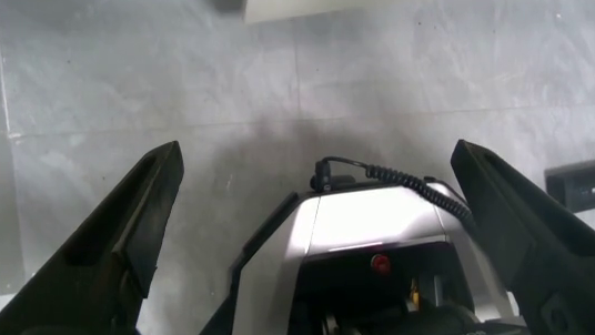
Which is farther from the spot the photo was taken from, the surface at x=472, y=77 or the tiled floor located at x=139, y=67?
the surface at x=472, y=77
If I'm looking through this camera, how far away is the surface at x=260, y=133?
around 75.1 centimeters
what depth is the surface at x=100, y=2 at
around 67.0 centimeters
